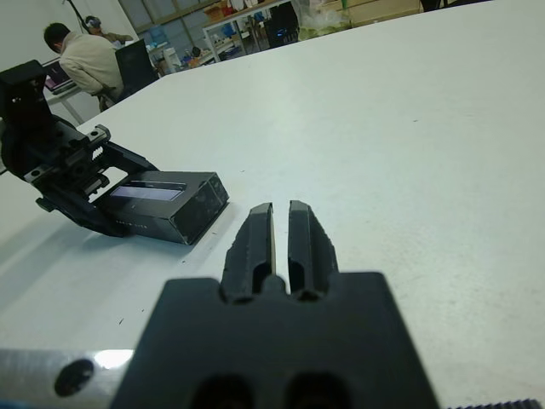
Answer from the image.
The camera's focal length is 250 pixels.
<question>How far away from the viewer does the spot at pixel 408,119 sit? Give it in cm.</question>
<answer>roughly 21.8 centimeters</answer>
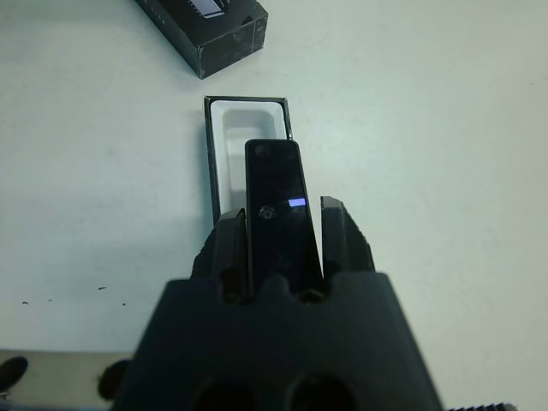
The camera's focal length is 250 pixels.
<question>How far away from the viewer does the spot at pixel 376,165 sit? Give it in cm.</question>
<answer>roughly 18.3 centimeters</answer>
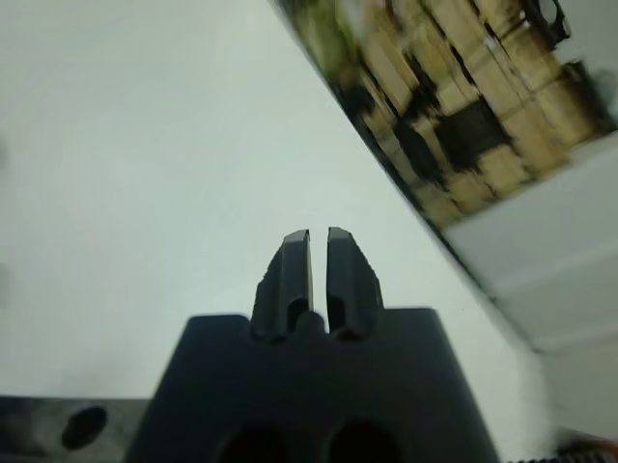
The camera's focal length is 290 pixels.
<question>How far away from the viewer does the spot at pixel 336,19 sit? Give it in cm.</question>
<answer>roughly 194.6 centimeters</answer>
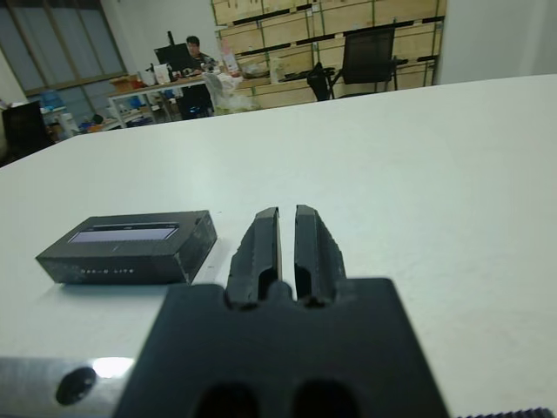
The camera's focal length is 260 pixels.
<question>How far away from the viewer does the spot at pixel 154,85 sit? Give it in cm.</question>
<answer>roughly 301.5 centimeters</answer>
